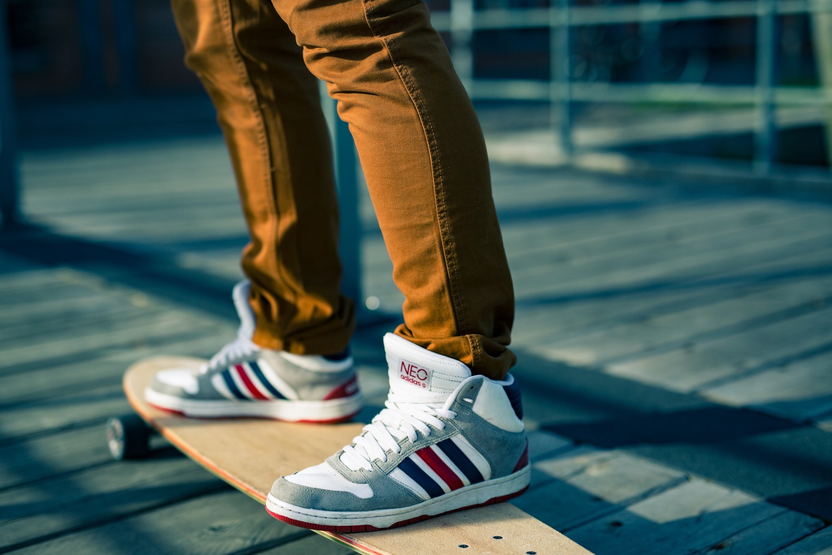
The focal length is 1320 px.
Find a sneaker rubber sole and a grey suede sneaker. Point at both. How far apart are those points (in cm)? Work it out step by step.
Sneaker rubber sole: at (403, 514), depth ~ 140.8 cm
Grey suede sneaker: at (416, 451), depth ~ 142.4 cm
Difference across the image ~ 6.7 cm
Depth difference = 142.4 - 140.8 = 1.6 cm
Distance = sqrt(difference across the image**2 + depth difference**2) = sqrt(6.7**2 + 1.6**2) = 6.9 cm
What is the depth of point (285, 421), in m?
1.70
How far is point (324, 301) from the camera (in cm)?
165.6
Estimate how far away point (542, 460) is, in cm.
171.6
